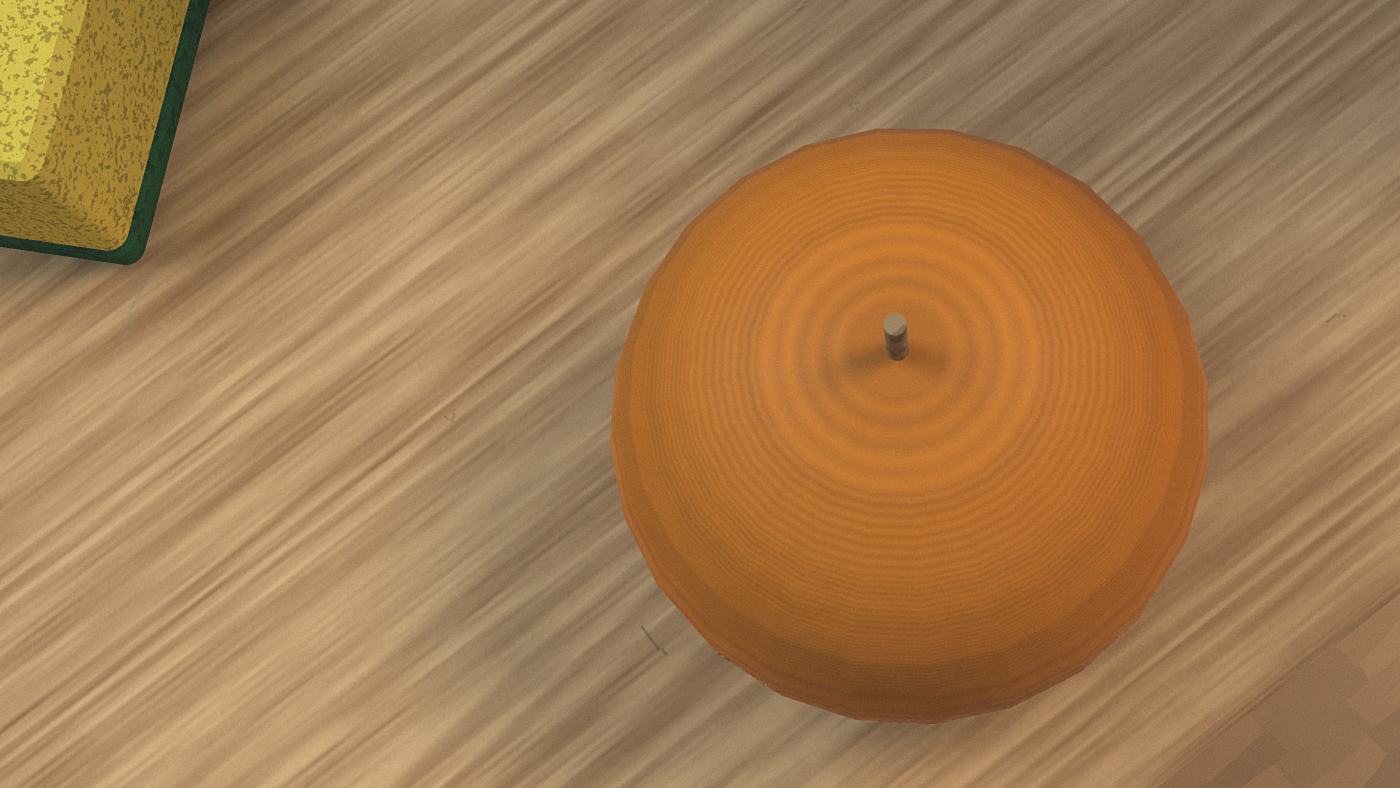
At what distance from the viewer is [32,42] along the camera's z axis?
0.286 metres

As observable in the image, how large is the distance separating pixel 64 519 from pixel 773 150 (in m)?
0.122

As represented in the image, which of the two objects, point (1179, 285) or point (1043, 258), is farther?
point (1179, 285)

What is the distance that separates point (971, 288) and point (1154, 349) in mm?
24

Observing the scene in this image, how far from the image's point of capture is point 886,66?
0.313 meters

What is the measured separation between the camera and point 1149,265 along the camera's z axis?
24.6cm

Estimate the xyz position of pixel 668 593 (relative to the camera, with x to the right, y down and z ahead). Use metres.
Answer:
(-0.004, 0.025, 0.254)

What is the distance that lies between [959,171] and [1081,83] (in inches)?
2.97

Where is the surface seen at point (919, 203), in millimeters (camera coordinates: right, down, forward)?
(26, -22, 236)

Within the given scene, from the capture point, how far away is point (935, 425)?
0.743 feet

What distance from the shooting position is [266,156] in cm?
32.2

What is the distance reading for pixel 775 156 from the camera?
0.311 metres

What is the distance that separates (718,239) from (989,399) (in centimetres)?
4.0

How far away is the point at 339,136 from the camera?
1.053ft

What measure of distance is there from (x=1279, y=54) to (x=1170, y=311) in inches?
3.15

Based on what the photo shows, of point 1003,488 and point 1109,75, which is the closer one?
point 1003,488

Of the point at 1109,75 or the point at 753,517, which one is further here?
the point at 1109,75

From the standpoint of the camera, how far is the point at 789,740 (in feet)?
0.945

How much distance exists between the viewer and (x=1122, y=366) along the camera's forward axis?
0.233 meters

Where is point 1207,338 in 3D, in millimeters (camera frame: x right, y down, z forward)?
(74, -8, 296)
